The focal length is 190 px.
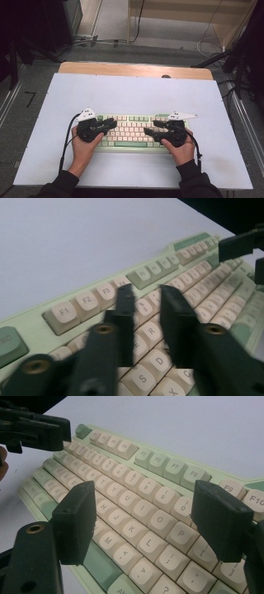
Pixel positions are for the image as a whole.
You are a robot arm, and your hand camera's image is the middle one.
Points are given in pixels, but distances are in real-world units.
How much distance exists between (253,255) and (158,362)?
0.41m

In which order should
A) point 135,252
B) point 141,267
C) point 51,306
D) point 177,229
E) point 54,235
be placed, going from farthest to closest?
1. point 177,229
2. point 135,252
3. point 54,235
4. point 141,267
5. point 51,306

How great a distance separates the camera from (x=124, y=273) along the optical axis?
0.18 m

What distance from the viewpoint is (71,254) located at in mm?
229

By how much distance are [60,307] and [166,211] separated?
15.76 inches

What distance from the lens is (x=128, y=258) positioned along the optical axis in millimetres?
262

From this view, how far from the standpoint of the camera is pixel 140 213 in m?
0.39

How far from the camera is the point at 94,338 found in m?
0.07

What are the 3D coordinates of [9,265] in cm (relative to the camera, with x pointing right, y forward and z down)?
(-12.2, 18.6, -3.2)

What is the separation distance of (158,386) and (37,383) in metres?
0.09

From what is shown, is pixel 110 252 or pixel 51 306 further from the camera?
pixel 110 252

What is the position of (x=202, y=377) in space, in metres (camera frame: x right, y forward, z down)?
(0.026, 0.070, 0.029)

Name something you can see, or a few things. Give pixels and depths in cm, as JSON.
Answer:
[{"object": "keyboard", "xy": [73, 311], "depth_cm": 12.7}]

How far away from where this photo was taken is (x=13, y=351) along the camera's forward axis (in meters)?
0.10

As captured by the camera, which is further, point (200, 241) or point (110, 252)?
point (200, 241)

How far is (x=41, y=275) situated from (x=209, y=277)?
0.19m

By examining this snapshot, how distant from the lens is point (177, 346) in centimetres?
8.2

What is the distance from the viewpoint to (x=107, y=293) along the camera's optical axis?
14.9 centimetres
